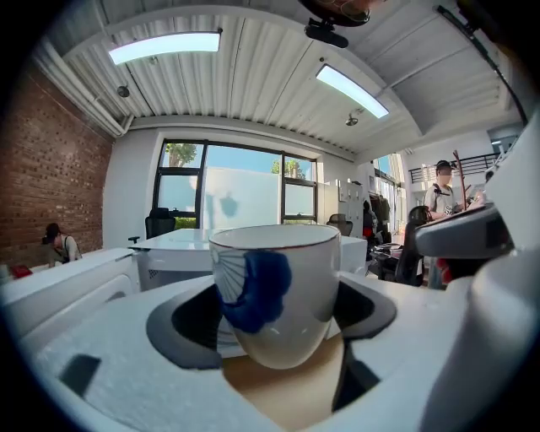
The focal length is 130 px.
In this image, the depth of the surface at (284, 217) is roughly two hundred seventy-three centimetres.
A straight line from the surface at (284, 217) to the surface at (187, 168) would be two hundred twenty-one centimetres long.
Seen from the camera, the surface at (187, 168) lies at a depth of two hundred thirteen centimetres.
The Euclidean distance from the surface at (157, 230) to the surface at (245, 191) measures one hundred sixty-nine centimetres.
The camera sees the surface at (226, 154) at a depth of two hundred forty-one centimetres.
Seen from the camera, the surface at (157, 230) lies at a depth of one hundred fifty-two centimetres.
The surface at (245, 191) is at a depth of two hundred fifty-one centimetres.
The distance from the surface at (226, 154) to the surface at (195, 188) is ninety-three centimetres.
